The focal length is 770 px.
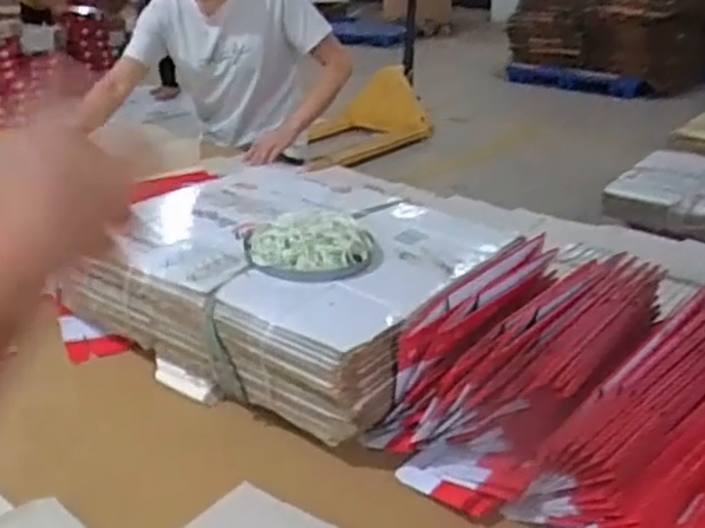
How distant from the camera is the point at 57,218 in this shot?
0.325 meters

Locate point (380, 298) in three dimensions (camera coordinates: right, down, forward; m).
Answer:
(0.033, 0.041, 0.914)

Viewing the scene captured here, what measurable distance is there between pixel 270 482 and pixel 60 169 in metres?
0.620

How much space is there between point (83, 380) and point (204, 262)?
230mm

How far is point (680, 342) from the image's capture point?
2.695ft

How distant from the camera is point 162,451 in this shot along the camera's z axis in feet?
2.969

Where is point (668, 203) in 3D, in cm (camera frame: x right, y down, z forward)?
(88.2, -17.0, 213.5)

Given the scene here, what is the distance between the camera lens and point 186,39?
1.954 meters

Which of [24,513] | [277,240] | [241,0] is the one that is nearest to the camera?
[24,513]

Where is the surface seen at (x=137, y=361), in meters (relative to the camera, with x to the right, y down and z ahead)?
(-0.293, 0.132, 1.057)

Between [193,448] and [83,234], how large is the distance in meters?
0.607

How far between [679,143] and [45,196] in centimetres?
243.2

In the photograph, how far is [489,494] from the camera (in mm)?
783

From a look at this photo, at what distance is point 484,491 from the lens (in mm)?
786

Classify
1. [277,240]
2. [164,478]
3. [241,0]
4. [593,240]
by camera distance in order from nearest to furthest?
[164,478]
[277,240]
[593,240]
[241,0]

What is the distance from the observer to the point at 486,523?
0.785 metres

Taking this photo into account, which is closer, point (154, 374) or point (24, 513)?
point (24, 513)

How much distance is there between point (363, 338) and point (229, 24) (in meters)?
1.347

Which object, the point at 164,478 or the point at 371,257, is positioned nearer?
the point at 164,478

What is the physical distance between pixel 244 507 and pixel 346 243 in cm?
34.8

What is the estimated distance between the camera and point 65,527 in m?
0.754

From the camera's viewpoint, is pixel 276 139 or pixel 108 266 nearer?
pixel 108 266

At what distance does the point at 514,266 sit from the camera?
1.005m
